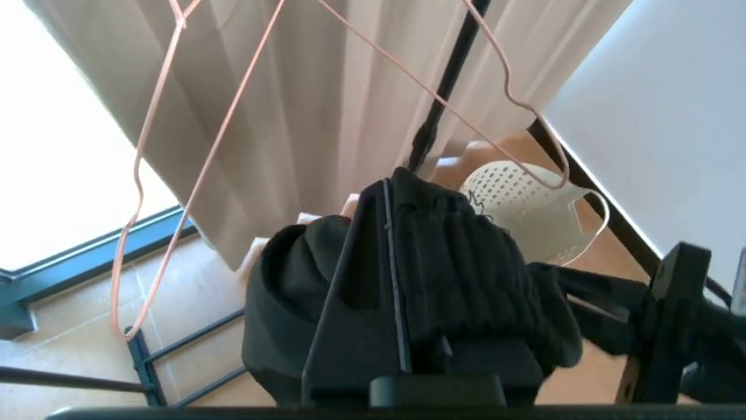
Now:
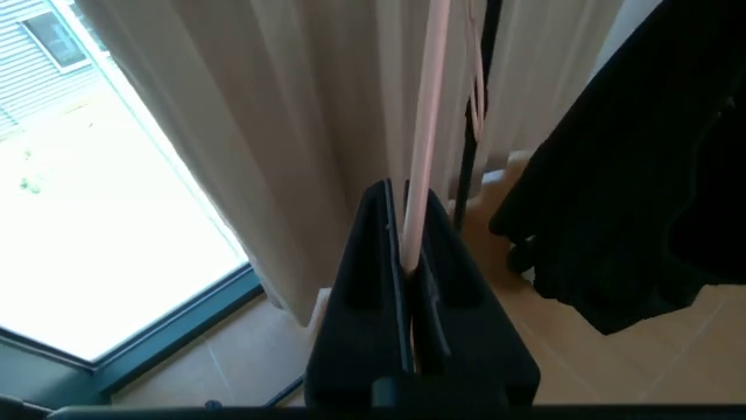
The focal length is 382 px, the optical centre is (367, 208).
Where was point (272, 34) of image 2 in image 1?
[226, 17]
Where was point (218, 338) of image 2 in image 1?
[148, 267]
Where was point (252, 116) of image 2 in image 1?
[197, 89]
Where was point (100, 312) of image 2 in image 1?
[22, 226]
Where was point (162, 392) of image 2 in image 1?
[84, 309]
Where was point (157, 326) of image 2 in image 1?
[86, 244]
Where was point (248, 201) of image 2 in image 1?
[187, 164]
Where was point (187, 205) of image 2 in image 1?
[126, 139]
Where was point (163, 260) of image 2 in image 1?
[96, 187]
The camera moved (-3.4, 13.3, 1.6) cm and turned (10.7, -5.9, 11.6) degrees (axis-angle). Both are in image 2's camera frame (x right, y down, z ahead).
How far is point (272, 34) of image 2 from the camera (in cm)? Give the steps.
In image 1: (226, 17)
Lens distortion: small
Without the rotation = (226, 17) rotated by (-10.7, 5.9, -11.6) degrees = (251, 128)
Shift in y = 128 - 34 = 94 px
Pixels from centre = 128 - 208 = -80 px
Depth = (focal length * move down - pixels from centre * move ahead) / shift = (382 * 13.3 - (-80) * 1.6) / 94 = (5080.6 - (-128)) / 94 = 5208.6 / 94 = 55.4 cm
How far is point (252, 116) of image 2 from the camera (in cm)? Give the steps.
In image 1: (197, 89)
Lens distortion: small
Without the rotation = (197, 89) rotated by (-10.7, 5.9, -11.6) degrees = (235, 196)
Shift in y = 196 - 116 = 80 px
Pixels from centre = 196 - 208 = -12 px
Depth = (focal length * move down - pixels from centre * move ahead) / shift = (382 * 13.3 - (-12) * 1.6) / 80 = (5080.6 - (-19.2)) / 80 = 5099.8 / 80 = 63.7 cm
